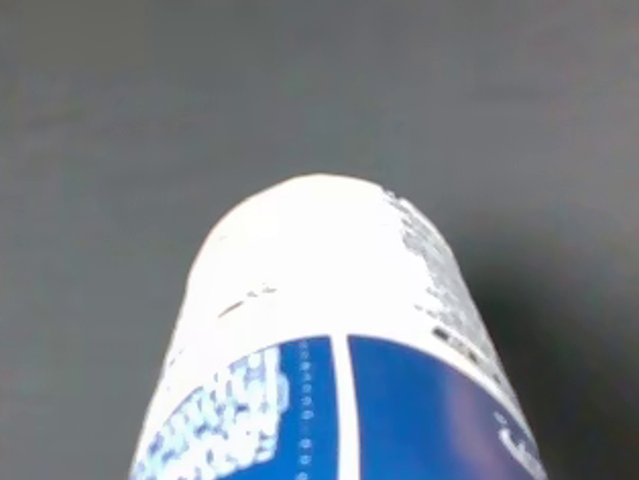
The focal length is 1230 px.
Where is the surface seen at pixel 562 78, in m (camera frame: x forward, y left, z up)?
(0.406, -0.078, 0.052)

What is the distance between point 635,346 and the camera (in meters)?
0.41

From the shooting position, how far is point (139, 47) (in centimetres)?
39.0

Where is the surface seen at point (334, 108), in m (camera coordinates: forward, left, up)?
(0.397, -0.005, 0.042)

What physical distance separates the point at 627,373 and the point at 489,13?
0.12 m

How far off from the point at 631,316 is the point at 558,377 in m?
0.03

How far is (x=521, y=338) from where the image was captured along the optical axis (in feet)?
1.32

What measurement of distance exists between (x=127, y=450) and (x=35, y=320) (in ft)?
0.16

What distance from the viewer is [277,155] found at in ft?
1.29

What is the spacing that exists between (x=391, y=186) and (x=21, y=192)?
11.7 cm

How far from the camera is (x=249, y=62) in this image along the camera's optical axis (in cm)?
39.4

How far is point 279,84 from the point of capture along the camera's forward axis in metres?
0.40

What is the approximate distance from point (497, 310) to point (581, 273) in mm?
30

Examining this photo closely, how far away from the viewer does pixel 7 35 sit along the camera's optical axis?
1.265ft

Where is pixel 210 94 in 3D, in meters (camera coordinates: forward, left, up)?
(0.392, 0.034, 0.046)

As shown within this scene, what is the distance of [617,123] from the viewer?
0.41 metres

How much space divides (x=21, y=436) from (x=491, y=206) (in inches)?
6.54

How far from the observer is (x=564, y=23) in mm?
406
